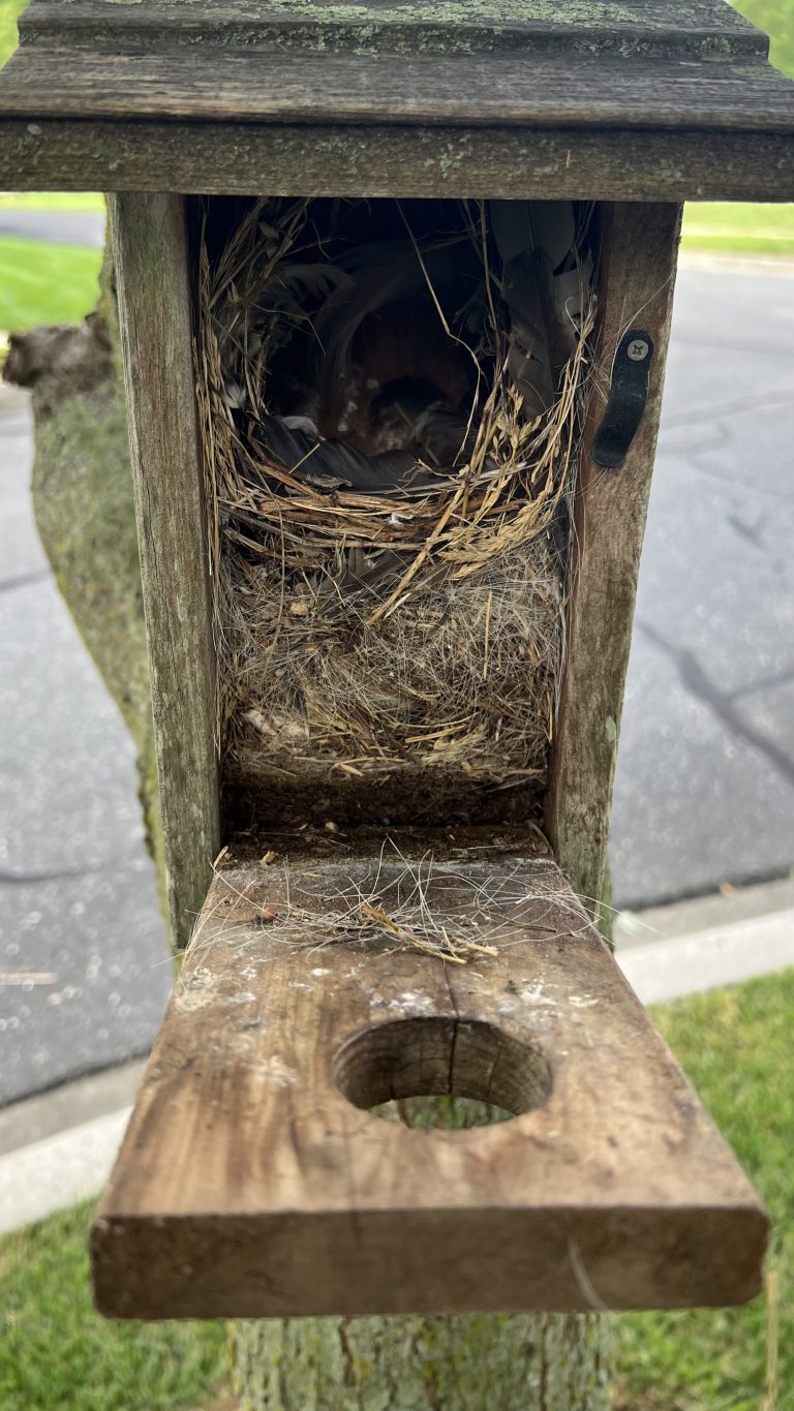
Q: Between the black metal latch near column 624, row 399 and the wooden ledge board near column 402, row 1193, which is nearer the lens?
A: Going with the wooden ledge board.
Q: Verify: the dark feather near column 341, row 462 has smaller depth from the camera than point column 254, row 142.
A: No
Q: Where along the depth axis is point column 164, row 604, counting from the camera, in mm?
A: That's 525 millimetres.
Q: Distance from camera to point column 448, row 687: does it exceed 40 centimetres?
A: Yes
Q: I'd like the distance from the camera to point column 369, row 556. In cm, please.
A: Maybe 56.3 centimetres.
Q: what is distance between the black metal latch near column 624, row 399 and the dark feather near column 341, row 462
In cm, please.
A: That's roughly 11.6 centimetres.
